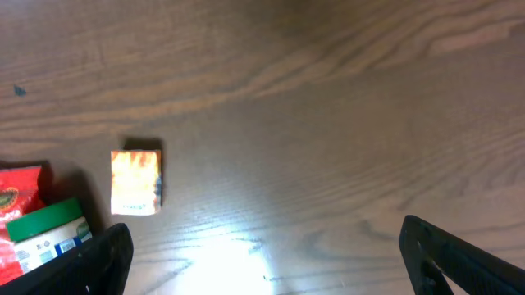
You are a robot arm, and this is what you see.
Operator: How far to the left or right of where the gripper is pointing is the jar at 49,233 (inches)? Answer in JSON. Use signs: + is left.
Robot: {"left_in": 8.6}
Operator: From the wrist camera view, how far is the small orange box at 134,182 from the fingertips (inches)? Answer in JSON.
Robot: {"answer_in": 9.8}
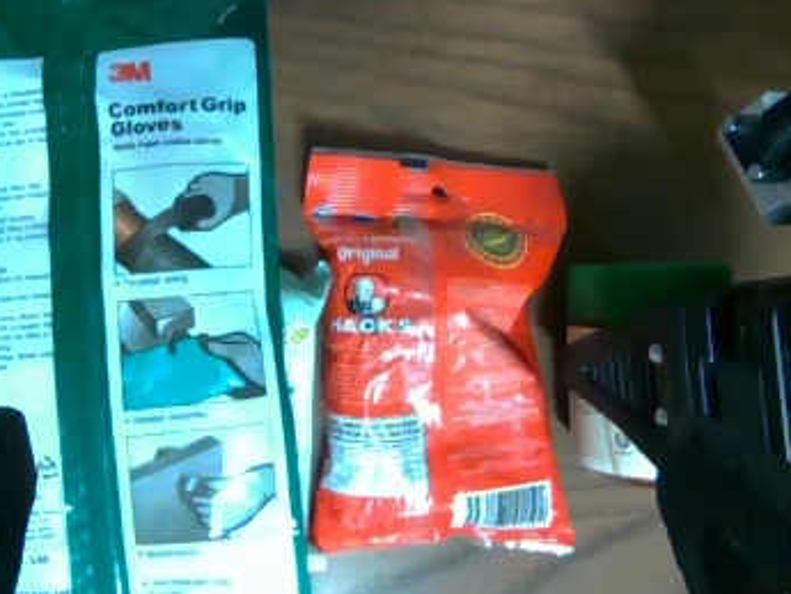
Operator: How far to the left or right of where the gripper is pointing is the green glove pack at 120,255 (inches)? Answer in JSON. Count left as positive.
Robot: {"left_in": 3.2}
